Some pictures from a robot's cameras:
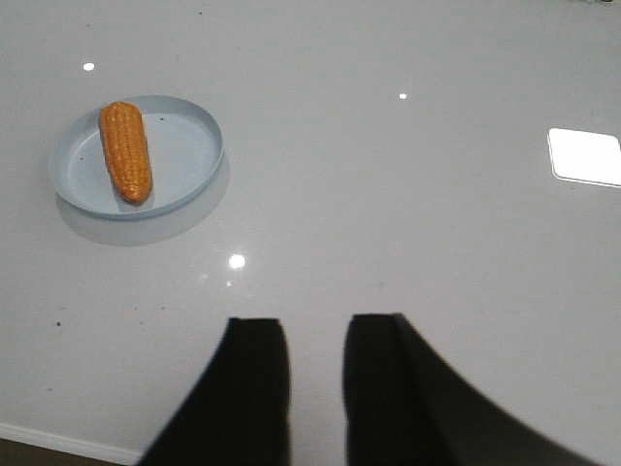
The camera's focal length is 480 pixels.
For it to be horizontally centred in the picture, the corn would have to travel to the right.
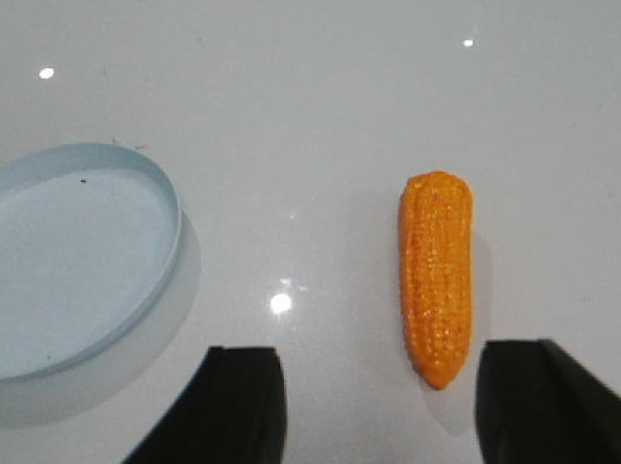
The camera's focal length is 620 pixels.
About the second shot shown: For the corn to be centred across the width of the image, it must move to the left.
